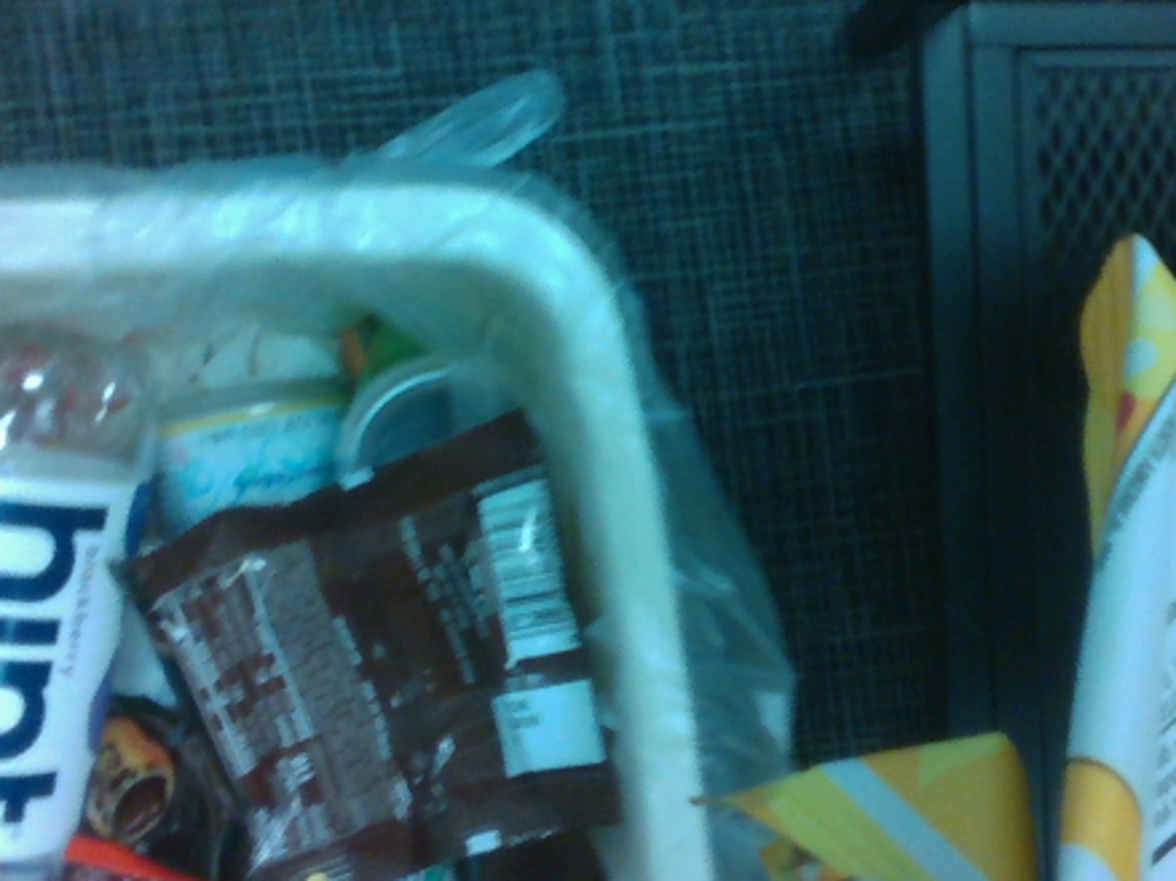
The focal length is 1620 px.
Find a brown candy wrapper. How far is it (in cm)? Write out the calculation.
Pixel: (371, 638)
Endpoints: (330, 492), (452, 858)
Size in the image = sqrt((452 - 330)^2 + (858 - 492)^2) = 386 px
Physical size ≈ 9.3 cm
Distance from the camera = focal length * physical size / size in the image = 1620 * 9.3 / 386 = 39.0 cm
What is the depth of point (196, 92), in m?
0.721
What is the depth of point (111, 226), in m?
0.348
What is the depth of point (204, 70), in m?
0.721
